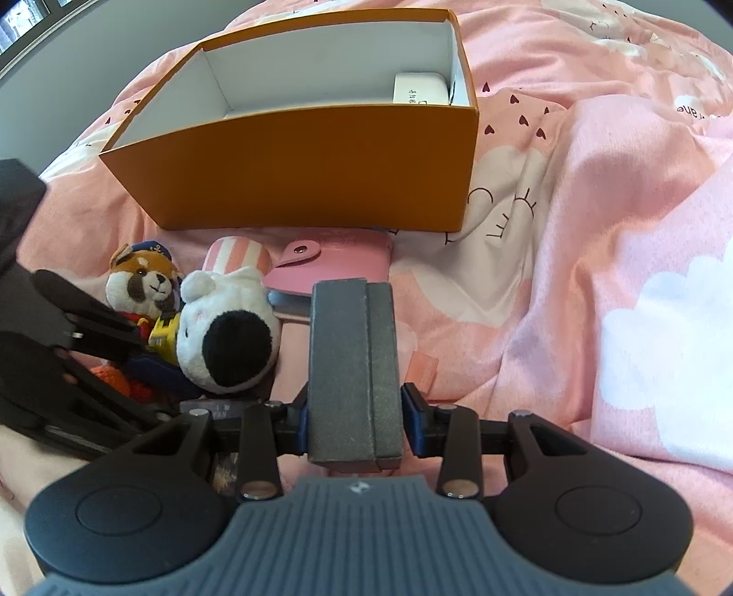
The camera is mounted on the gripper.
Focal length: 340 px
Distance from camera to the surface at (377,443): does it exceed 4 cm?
Yep.
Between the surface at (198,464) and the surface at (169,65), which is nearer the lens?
In the comparison between the surface at (169,65) and the surface at (198,464), the closer to the camera is the surface at (198,464).
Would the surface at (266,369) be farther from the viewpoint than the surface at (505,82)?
Nope.
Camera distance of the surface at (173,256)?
The distance from the camera to the surface at (173,256) is 28.2 cm.
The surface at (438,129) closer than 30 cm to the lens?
Yep.
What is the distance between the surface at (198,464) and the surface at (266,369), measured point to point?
A straight line from the surface at (198,464) to the surface at (266,369) would be 12.8 cm long.
